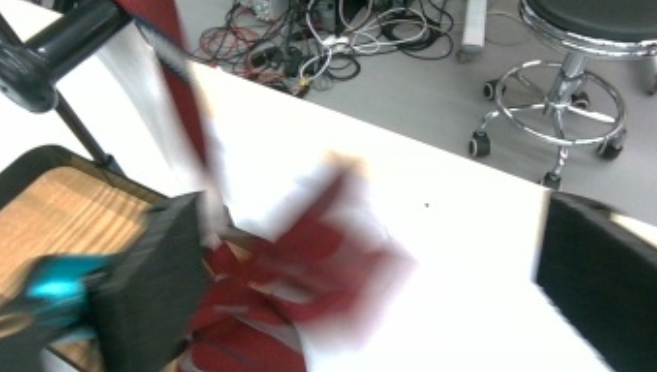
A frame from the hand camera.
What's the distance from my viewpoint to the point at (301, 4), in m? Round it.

1.44 m

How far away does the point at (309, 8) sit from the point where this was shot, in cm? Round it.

145 cm

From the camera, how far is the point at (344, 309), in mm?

235 mm

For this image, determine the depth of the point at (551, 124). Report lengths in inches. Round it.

47 in

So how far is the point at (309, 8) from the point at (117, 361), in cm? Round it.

152 cm

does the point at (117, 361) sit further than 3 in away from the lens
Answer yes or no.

no

